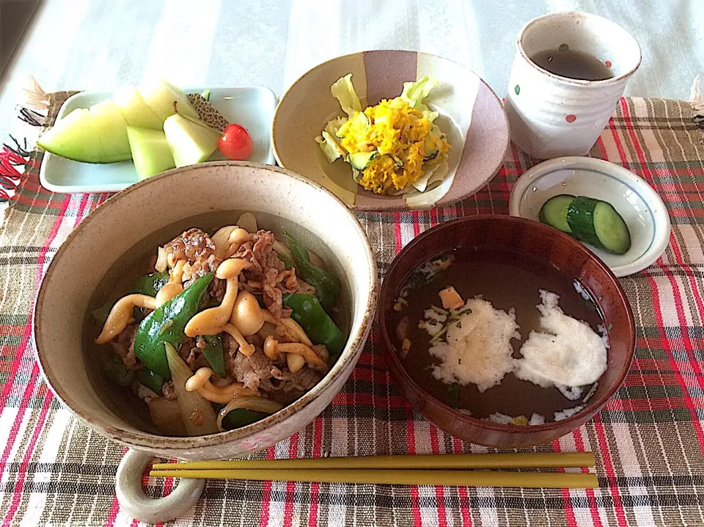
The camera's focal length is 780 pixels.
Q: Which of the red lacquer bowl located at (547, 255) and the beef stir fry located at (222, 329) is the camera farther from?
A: The red lacquer bowl sits farther back.
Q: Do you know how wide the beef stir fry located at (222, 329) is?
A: Approximately 0.111m.
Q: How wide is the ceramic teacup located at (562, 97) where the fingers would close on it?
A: About 0.068m.
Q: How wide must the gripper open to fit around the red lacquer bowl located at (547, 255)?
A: Around 0.113m, I'd say.
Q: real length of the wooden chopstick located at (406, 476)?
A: I'd put the wooden chopstick located at (406, 476) at 0.207m.
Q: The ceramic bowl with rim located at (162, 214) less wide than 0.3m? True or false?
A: True.
